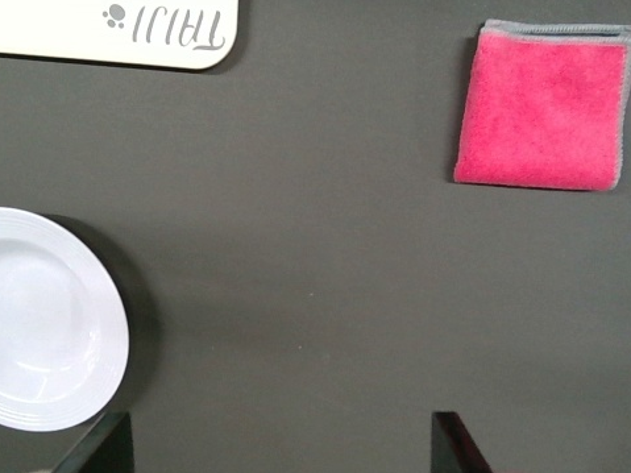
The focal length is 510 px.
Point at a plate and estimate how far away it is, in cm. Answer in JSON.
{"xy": [19, 326], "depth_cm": 48.9}
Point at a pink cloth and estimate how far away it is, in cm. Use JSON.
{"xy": [548, 88], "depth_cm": 38.0}
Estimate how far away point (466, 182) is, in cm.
41.8
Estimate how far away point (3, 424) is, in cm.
48.9
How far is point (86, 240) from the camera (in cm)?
47.3
